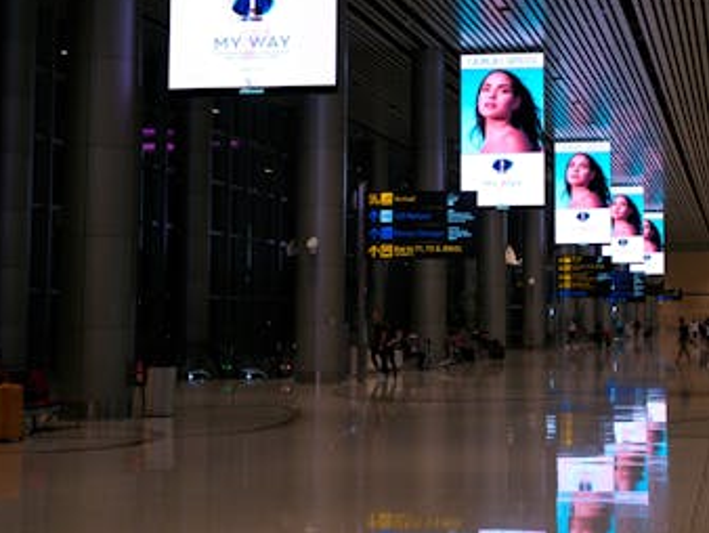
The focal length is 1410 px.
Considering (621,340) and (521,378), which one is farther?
(621,340)

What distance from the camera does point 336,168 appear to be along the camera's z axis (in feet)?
97.6

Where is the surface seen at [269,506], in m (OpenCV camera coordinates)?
(-0.58, 1.66, 10.12)

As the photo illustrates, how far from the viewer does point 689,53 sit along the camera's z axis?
108ft

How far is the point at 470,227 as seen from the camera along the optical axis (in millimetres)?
30936

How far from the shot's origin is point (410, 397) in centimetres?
2395

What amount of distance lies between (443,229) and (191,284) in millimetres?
8173

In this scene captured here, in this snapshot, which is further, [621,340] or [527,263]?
[621,340]

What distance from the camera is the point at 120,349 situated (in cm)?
1863

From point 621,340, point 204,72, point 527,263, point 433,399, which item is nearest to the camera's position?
point 204,72

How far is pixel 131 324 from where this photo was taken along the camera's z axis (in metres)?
18.7

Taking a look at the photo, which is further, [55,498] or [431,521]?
[55,498]

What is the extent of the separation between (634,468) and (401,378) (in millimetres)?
19060

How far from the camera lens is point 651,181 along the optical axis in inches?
2501

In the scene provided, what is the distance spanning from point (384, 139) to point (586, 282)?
9.14m

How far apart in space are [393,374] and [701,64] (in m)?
10.9

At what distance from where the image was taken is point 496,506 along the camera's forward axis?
9874 mm

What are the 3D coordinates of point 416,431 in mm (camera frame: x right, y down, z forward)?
(735, 1914, 16692)

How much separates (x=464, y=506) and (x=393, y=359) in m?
23.5

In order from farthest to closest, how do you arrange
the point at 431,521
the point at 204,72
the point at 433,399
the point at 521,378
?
the point at 521,378 → the point at 433,399 → the point at 204,72 → the point at 431,521

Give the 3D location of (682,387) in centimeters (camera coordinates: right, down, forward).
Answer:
(637, 236, 2719)

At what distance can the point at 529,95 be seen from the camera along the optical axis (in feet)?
94.8

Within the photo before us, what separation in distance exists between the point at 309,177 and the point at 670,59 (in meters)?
10.2
